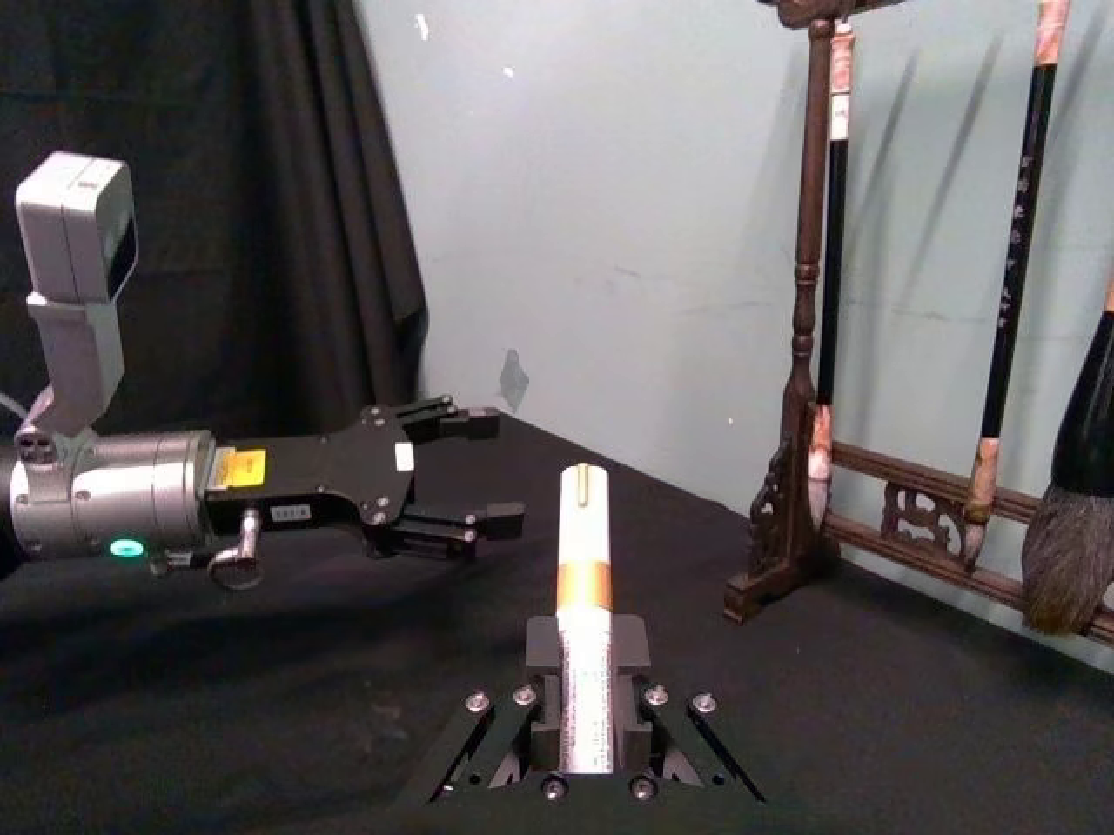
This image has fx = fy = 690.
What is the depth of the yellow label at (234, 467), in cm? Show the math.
Real size ≈ 2.3 cm
Edges: (214, 467), (265, 467)
Size in pixels = 265 − 214 = 51 px
Depth = focal length × real size ÷ size in pixels = 690 × 2.3 ÷ 51 = 31.1 cm
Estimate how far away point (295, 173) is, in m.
0.876
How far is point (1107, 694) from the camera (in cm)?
33.4
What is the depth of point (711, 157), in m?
0.496
